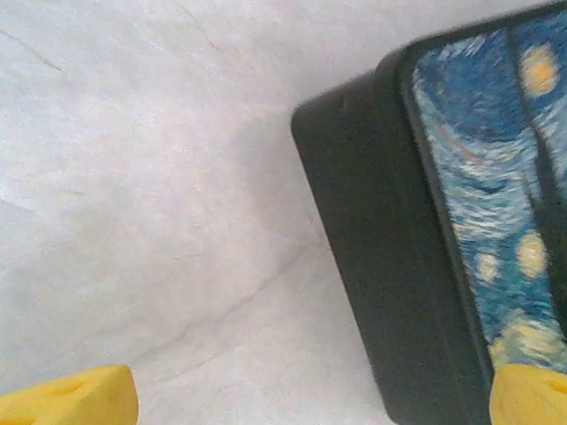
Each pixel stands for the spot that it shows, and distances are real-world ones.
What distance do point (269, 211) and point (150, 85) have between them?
7.1 centimetres

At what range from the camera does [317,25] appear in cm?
21.3

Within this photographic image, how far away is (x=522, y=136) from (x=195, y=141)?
125mm

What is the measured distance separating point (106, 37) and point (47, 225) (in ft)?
0.245

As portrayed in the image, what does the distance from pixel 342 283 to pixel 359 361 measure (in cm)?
4.1

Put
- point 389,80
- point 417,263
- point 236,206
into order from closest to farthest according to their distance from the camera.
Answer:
1. point 389,80
2. point 417,263
3. point 236,206

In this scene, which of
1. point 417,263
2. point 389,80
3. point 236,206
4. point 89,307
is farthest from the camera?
point 236,206

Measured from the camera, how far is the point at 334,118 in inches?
6.73

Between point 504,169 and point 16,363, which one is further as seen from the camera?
point 16,363

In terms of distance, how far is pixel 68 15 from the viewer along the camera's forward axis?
174mm

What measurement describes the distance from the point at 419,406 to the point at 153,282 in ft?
0.411

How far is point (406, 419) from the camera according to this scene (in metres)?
0.211

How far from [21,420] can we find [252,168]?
0.143 m

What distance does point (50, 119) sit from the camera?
0.567ft

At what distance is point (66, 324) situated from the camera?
17.6 cm

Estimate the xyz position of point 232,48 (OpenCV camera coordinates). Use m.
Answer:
(-0.022, -0.071, 0.198)

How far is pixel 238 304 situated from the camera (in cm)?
20.1

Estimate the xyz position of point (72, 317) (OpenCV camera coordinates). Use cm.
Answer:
(-8.0, 4.0, 17.7)

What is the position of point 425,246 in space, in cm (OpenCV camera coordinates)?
(4.6, 1.1, 14.7)

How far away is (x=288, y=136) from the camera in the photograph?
0.209 metres

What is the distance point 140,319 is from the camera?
0.186 m

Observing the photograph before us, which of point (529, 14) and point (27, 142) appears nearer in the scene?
point (529, 14)
